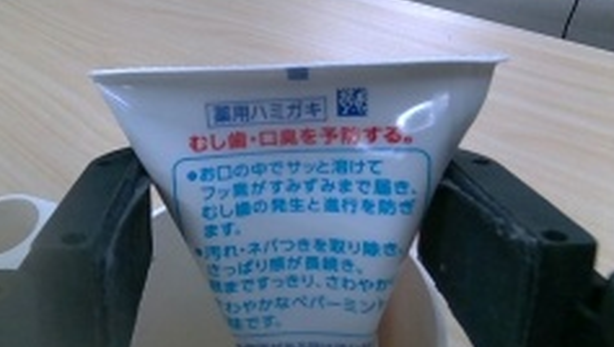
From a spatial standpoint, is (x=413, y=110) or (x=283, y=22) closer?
(x=413, y=110)

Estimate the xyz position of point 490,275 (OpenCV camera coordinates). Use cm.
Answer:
(2.5, 1.4, 8.3)

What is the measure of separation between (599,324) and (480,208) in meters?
0.020

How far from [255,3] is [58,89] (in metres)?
0.168

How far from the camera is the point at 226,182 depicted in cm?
8.0

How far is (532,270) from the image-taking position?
2.94 inches

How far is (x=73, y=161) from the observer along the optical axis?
302 mm

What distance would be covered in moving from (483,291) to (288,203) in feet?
0.101

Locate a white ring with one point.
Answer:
[3, 229]

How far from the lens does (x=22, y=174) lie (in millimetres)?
293

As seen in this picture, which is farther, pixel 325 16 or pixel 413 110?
pixel 325 16

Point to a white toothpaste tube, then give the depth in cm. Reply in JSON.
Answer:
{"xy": [299, 231], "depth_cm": 8.1}

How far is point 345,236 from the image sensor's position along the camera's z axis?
82 millimetres

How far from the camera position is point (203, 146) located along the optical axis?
8.0 cm

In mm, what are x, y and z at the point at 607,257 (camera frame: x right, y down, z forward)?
(122, 34, 248)

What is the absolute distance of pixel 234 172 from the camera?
0.263 ft

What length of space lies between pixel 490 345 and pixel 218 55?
1.066ft

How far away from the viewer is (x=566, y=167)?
0.950 feet
